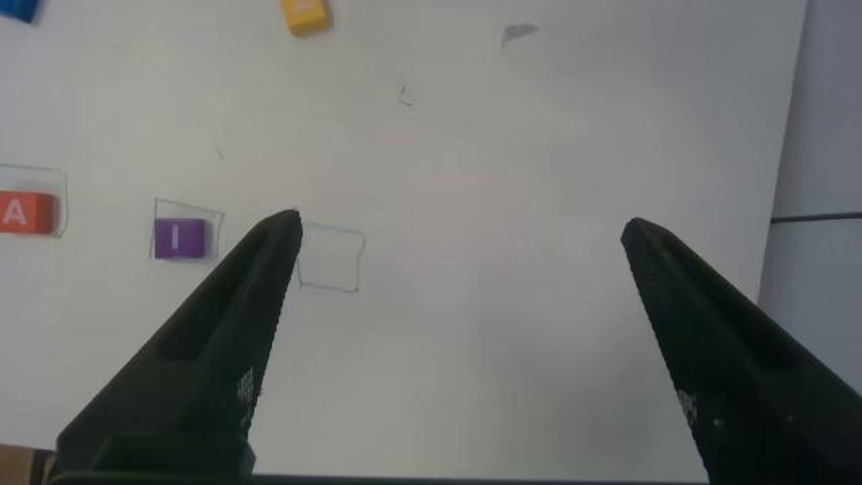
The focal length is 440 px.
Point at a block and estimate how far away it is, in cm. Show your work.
Position in the image: (24, 206)
Edge pixels: (26, 191), (26, 233)
Size in the image = 233 - 191 = 42 px
Real size: about 3.0 cm
Distance = focal length * real size / size in the image = 440 * 3.0 / 42 = 31.4 cm
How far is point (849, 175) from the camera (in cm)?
32.8
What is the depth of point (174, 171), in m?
0.330
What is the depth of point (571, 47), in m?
0.352
